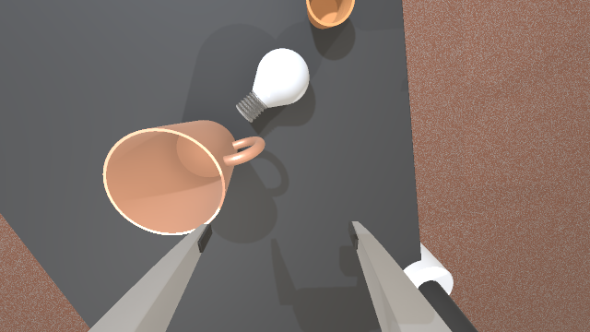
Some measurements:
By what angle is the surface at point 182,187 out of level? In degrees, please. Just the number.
86
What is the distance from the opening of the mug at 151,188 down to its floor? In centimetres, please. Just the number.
11.4
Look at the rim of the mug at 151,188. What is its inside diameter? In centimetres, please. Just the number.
8.9
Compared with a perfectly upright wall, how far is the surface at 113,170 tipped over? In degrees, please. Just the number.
3
